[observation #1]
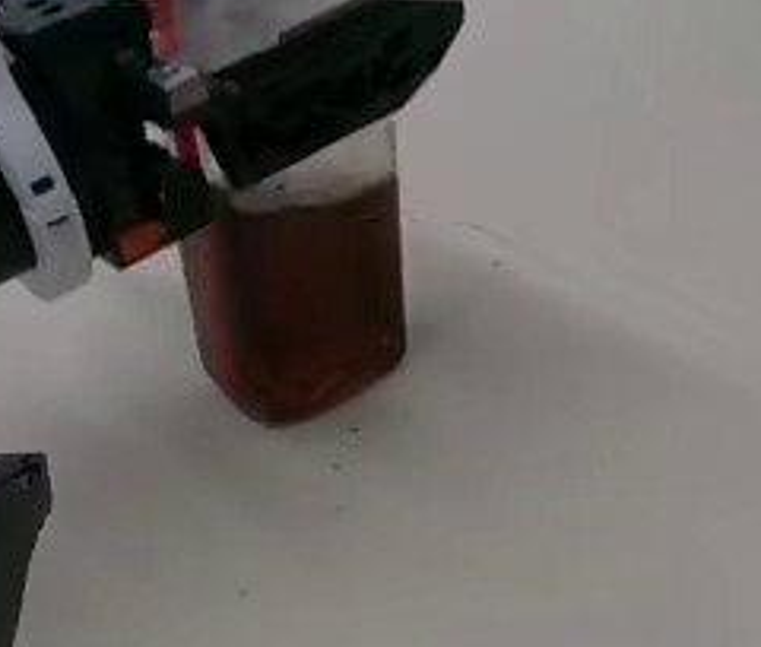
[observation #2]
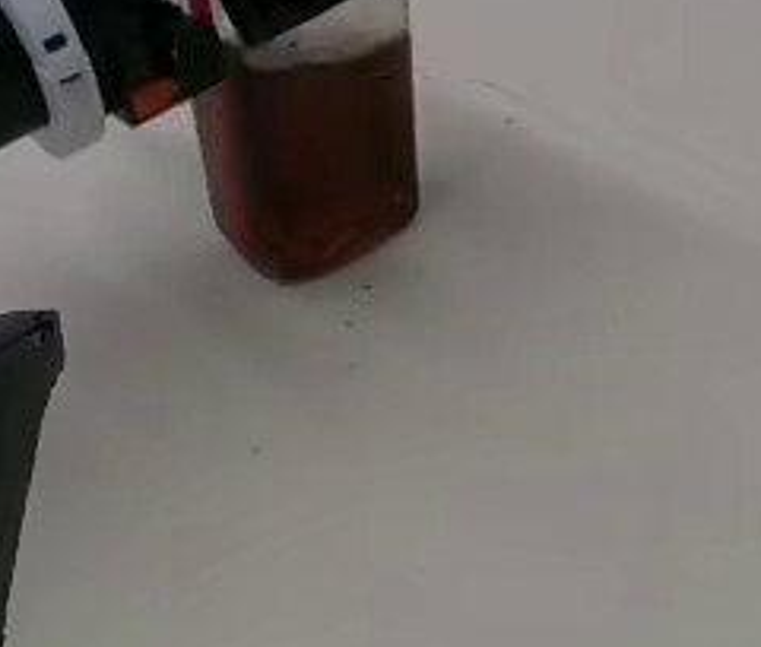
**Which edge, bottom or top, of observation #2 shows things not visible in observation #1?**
Bottom.

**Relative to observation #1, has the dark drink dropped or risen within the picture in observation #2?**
Risen.

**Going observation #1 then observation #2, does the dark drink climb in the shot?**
Yes.

